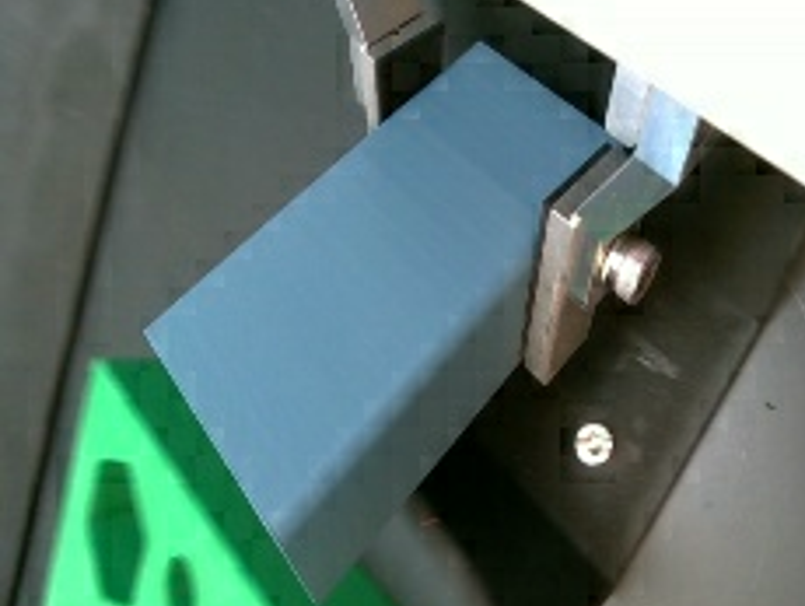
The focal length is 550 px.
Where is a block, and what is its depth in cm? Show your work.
Location: (351, 341)
Endpoints: (233, 468), (546, 91)
Size in the image = √((546 - 233)² + (468 - 91)²) = 490 px
Physical size ≈ 10.8 cm
Distance from the camera = focal length · physical size / size in the image = 550 · 10.8 / 490 = 12.1 cm
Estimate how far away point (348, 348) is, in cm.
11.5
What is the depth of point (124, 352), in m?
0.330
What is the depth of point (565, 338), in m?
0.138
